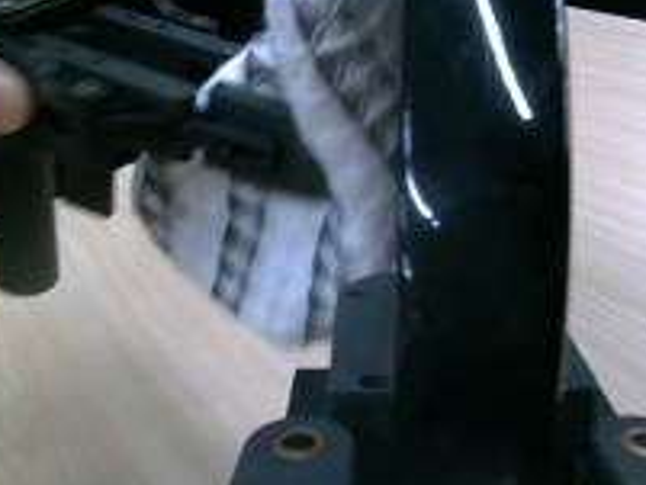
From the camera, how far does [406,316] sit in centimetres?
6.6

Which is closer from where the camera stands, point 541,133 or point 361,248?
point 541,133

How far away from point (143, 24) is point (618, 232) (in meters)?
0.254

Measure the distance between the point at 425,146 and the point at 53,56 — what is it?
0.489 ft

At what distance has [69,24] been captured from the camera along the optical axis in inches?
8.52

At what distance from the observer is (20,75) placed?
0.598ft

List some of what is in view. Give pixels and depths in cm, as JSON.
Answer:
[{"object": "plate", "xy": [483, 229], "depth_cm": 6.3}]

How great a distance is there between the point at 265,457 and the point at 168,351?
0.303 metres

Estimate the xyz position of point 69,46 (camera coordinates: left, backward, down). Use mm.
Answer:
(68, -197, -52)

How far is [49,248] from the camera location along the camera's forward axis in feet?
0.848

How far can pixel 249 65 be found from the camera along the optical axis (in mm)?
188

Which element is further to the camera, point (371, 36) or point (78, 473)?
point (78, 473)

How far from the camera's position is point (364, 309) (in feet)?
0.358

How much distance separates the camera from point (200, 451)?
0.301 meters

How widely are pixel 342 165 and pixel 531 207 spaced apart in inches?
4.28

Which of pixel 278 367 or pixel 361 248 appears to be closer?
pixel 361 248

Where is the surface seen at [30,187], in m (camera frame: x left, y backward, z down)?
(0.096, -0.239, -0.017)

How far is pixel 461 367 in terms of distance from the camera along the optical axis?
6.6cm
